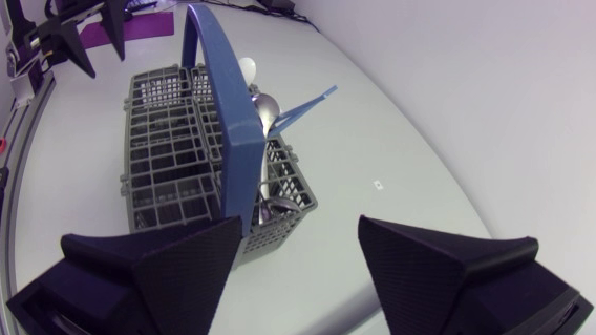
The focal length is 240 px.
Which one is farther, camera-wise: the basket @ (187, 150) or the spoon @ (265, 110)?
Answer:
spoon
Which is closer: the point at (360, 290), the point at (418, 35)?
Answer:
point at (360, 290)
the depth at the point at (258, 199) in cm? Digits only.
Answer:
18.2
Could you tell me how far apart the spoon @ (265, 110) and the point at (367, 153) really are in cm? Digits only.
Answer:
29.1
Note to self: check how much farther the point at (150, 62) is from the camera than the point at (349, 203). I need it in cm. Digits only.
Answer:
6.8
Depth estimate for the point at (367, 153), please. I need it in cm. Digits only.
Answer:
45.2
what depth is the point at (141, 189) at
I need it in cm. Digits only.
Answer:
15.1
